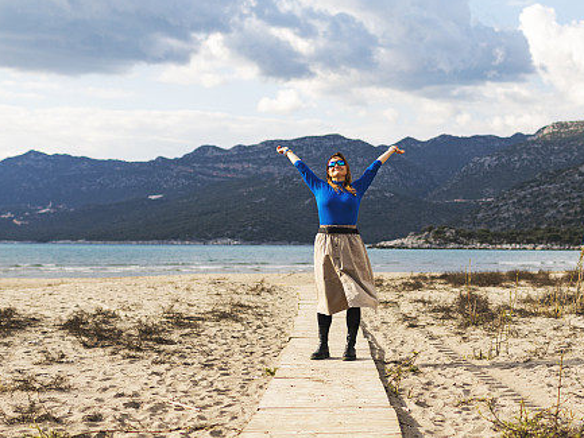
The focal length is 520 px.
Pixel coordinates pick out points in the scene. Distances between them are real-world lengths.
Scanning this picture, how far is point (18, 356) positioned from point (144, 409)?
335cm

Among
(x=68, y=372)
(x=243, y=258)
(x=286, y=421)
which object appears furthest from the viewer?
(x=243, y=258)

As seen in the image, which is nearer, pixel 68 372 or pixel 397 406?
pixel 397 406

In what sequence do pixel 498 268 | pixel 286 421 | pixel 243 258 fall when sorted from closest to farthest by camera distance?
1. pixel 286 421
2. pixel 498 268
3. pixel 243 258

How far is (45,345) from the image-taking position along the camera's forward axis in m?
8.88

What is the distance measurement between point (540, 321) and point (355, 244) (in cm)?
566

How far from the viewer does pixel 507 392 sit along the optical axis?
223 inches

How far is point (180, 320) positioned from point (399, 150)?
6674mm

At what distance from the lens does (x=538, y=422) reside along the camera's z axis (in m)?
4.38

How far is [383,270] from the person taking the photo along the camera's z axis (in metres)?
35.7

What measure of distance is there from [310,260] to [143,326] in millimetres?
37475

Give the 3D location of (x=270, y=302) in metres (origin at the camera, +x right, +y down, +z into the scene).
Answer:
(-0.58, 2.54, 16.02)

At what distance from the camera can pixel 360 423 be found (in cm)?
440

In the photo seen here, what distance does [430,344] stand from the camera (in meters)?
8.69

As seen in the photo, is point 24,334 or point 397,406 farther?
point 24,334

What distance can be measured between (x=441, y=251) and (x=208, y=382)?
70.7 metres

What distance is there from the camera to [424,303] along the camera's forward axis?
13958mm

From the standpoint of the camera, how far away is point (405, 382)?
20.7ft

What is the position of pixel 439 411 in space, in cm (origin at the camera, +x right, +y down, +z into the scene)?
(151, 196, 520)

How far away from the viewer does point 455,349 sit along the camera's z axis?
27.1ft

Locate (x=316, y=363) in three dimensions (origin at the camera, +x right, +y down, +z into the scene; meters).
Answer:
(0.34, 1.85, 6.73)

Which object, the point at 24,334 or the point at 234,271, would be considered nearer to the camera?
the point at 24,334

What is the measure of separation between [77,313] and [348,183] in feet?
25.7
